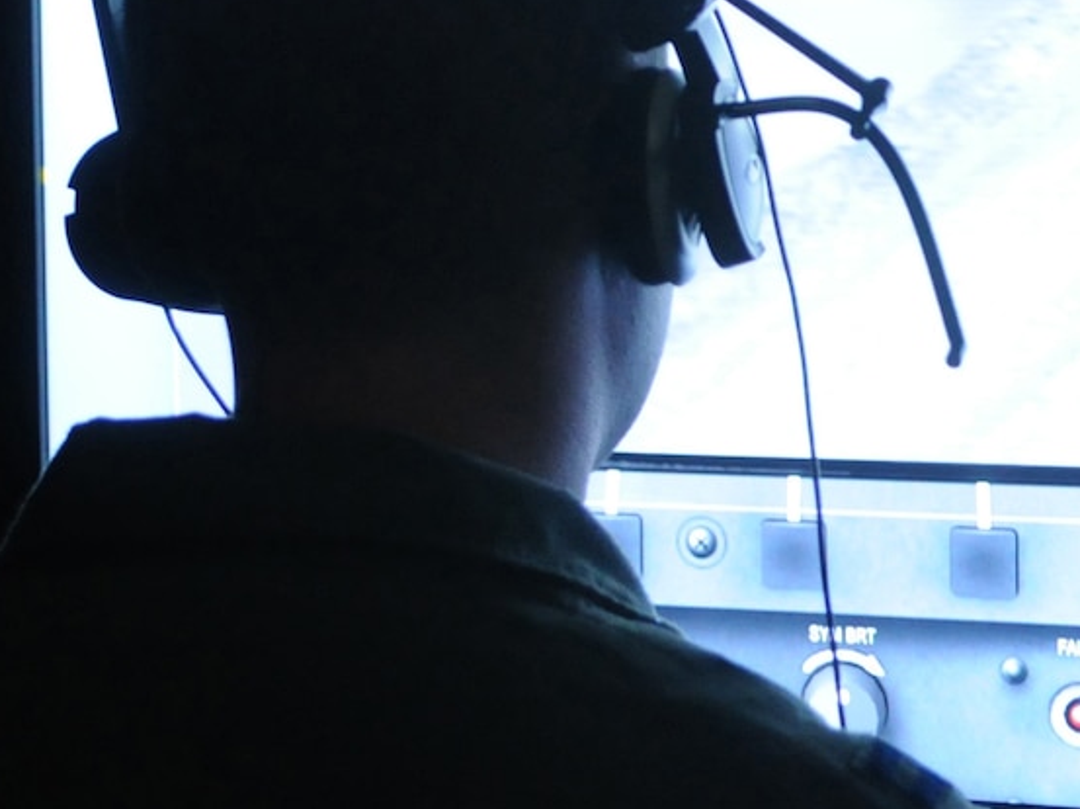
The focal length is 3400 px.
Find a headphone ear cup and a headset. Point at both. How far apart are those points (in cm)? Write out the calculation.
Headphone ear cup: at (719, 155), depth ~ 116.1 cm
Headset: at (637, 118), depth ~ 111.9 cm
Difference across the image ~ 2.4 cm
Depth difference = 116.1 - 111.9 = 4.2 cm
Distance = sqrt(difference across the image**2 + depth difference**2) = sqrt(2.4**2 + 4.2**2) = 4.8 cm
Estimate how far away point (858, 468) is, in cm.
139.9
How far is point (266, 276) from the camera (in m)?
1.07
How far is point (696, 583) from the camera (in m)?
1.42
